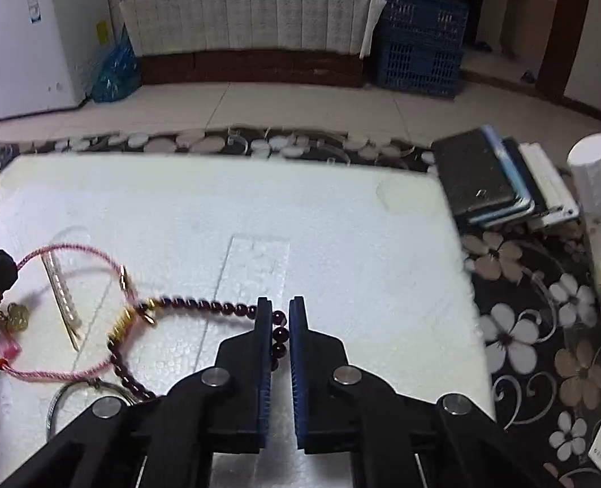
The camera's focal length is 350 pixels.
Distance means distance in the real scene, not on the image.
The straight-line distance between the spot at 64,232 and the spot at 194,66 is 160 centimetres.
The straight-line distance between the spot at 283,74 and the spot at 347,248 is 154 centimetres.
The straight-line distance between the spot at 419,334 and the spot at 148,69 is 182 centimetres.
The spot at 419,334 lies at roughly 14 centimetres from the camera.
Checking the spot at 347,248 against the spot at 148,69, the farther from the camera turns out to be the spot at 148,69.
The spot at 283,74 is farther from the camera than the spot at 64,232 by 132 centimetres.
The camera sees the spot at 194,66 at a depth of 147 centimetres.
